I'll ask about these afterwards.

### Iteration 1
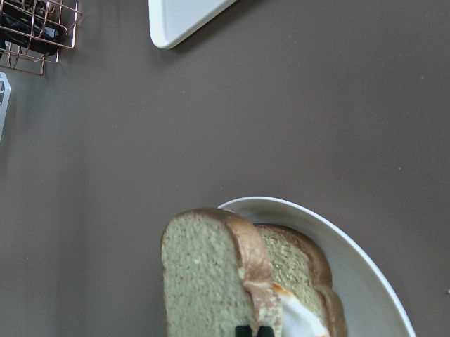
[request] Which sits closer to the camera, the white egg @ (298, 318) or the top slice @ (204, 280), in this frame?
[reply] the top slice
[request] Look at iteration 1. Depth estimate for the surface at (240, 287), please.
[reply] about 0.129 m
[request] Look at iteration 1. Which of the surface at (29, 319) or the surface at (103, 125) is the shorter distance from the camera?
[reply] the surface at (103, 125)

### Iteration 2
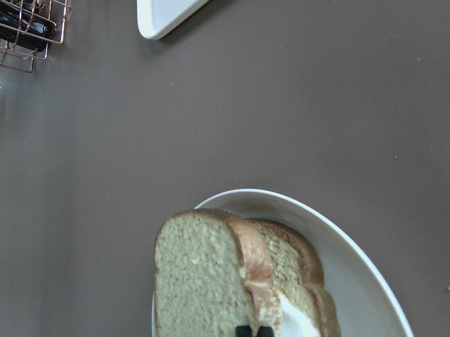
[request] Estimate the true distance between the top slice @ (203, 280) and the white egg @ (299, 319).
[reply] about 0.065 m
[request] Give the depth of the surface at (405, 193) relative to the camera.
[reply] about 0.169 m
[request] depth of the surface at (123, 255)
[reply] about 0.365 m
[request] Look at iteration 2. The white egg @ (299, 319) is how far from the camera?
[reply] about 0.175 m

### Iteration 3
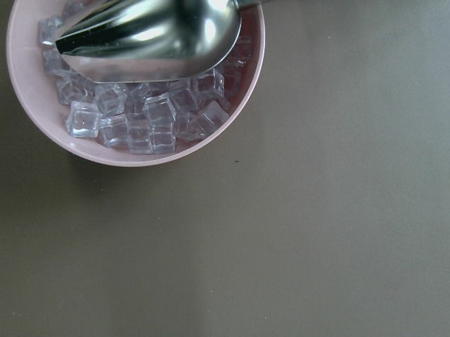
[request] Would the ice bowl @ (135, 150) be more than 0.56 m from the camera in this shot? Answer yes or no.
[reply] no
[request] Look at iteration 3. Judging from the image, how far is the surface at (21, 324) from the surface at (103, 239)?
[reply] about 0.119 m

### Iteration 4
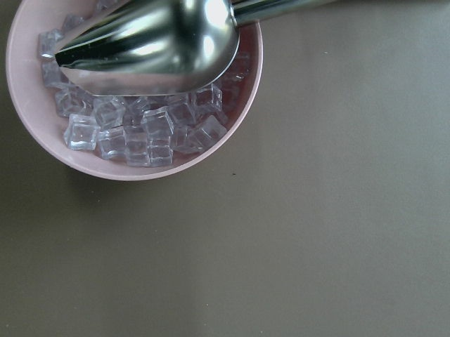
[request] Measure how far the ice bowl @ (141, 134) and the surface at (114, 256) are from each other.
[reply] about 0.134 m
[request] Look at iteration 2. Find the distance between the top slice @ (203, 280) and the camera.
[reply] about 0.148 m
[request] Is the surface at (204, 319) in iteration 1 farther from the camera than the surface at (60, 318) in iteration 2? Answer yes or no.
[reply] no
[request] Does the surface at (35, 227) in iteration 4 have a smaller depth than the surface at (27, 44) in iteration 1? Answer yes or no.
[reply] yes
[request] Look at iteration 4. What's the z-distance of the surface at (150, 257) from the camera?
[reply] about 0.332 m
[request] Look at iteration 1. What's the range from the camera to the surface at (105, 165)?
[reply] about 0.453 m
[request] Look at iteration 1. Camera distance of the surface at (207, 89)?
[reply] about 0.309 m
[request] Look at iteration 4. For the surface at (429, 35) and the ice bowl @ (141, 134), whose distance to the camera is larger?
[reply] the surface at (429, 35)
